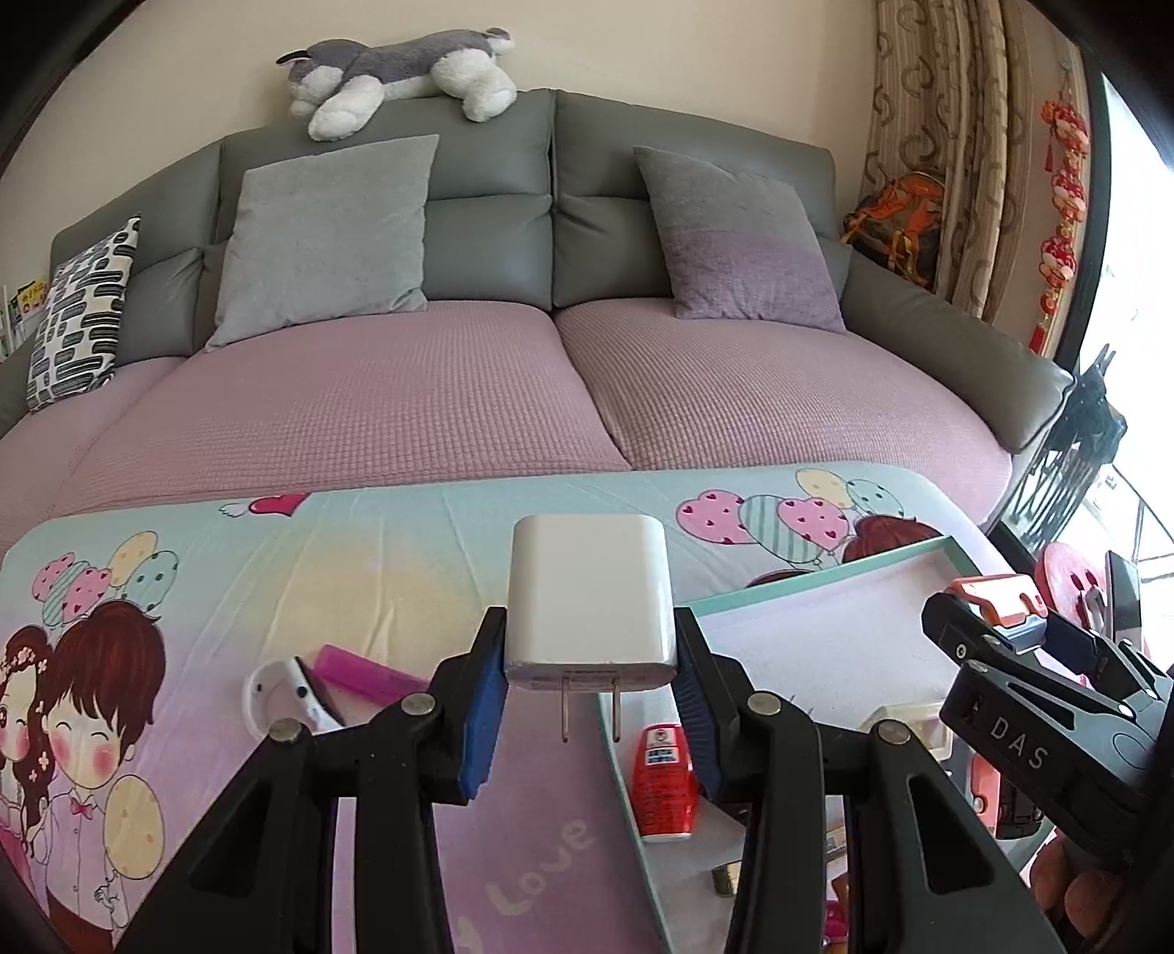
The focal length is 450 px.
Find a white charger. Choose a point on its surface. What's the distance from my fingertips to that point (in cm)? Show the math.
Where the fingertips would meet: at (584, 622), depth ~ 13.1 cm
White charger: at (588, 604), depth ~ 10.3 cm
Ahead = object depth - fingertip depth = 10.3 - 13.1 = -2.8 cm
Right of the fingertips ~ 0.1 cm
Down from the fingertips ~ -1.2 cm
Straight-line distance = sqrt(ahead**2 + right**2 + down**2) = sqrt((-2.8)**2 + 0.1**2 + (-1.2)**2) = 3.0 cm
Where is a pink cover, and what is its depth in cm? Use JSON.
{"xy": [682, 392], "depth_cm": 48.5}
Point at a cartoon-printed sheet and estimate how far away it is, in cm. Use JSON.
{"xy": [238, 588], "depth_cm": 22.5}
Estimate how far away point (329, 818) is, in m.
0.055
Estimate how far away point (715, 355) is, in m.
0.562
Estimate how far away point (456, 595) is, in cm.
24.7
